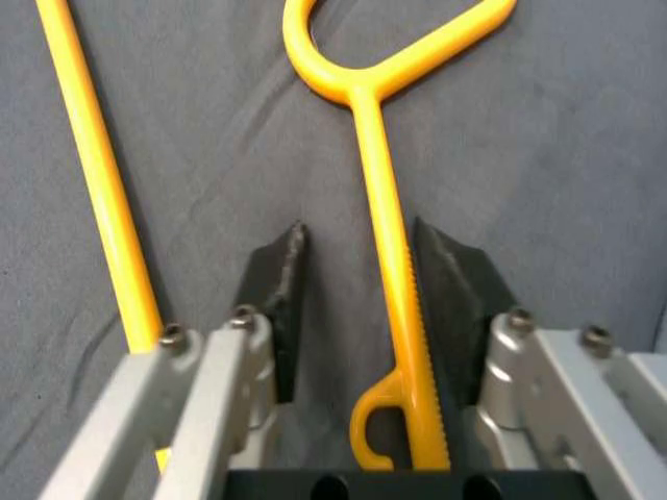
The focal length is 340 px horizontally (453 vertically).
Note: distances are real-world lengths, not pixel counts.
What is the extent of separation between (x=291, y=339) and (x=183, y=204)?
7.9cm

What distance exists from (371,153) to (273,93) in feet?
0.169

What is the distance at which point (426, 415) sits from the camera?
11.6 centimetres

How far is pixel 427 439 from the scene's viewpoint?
115mm

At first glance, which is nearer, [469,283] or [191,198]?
[469,283]

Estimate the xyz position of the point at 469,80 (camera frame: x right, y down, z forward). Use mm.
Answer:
(67, -62, 165)

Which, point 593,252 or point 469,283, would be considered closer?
point 469,283

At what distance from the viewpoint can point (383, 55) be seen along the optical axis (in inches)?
6.39

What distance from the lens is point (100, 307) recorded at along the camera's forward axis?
0.136 m

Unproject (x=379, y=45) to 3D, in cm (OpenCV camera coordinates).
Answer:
(2.4, -7.4, 16.4)

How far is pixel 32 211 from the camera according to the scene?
14.2cm

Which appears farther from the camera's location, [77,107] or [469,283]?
[77,107]

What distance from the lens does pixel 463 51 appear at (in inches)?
6.58

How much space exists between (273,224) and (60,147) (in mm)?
97

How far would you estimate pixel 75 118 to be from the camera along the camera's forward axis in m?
0.142

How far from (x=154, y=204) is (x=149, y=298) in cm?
3.2

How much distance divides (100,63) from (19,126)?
40 mm

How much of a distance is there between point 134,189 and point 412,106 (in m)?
0.128

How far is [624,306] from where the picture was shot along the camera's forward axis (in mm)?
143

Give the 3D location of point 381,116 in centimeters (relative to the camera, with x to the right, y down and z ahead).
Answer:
(2.4, -4.7, 15.8)

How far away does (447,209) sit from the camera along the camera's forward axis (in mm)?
150
